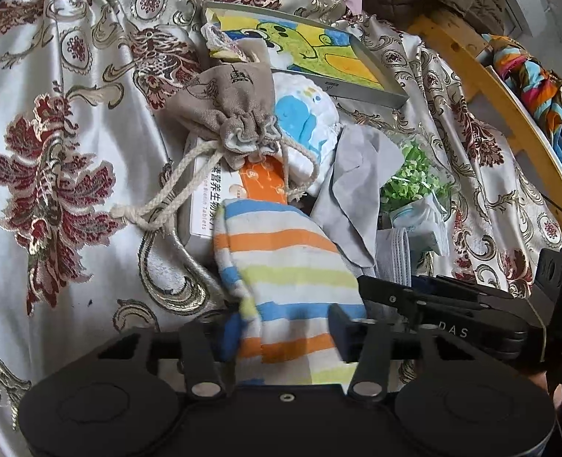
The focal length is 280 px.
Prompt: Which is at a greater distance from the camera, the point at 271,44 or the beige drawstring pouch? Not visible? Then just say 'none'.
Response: the point at 271,44

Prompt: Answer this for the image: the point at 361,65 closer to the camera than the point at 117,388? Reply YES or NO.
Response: NO

